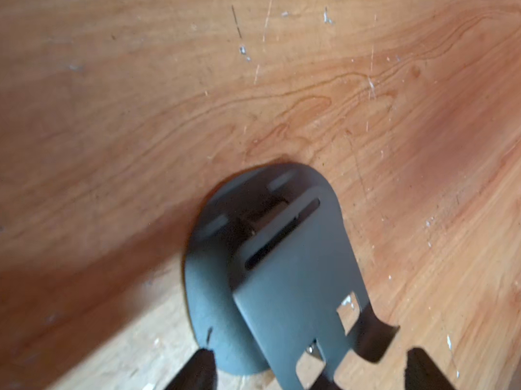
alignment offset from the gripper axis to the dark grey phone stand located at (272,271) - left by 0.5 inches, up by 0.2 inches
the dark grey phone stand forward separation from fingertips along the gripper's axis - 1.2 inches
